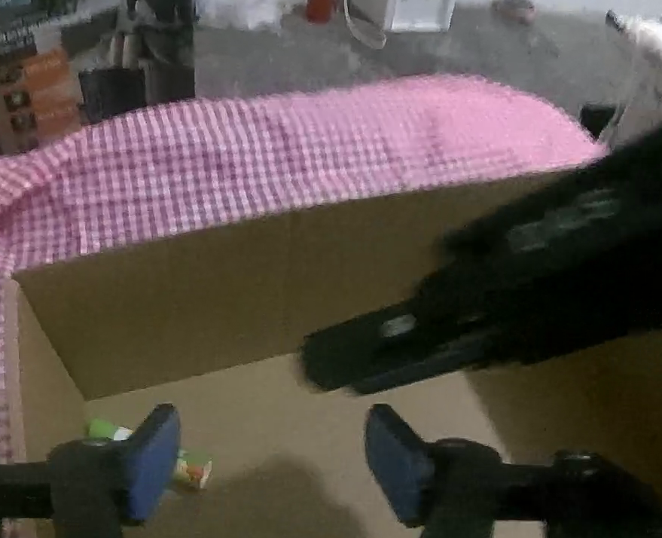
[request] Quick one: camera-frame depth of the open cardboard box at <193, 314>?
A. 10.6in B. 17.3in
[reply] A
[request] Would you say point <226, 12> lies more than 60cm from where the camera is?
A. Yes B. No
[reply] A
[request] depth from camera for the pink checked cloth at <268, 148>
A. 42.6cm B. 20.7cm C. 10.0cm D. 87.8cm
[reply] A
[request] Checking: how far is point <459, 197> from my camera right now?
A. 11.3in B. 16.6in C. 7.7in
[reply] A
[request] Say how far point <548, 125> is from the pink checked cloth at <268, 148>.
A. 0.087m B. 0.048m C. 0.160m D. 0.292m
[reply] D
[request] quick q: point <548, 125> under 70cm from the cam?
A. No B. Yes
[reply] B
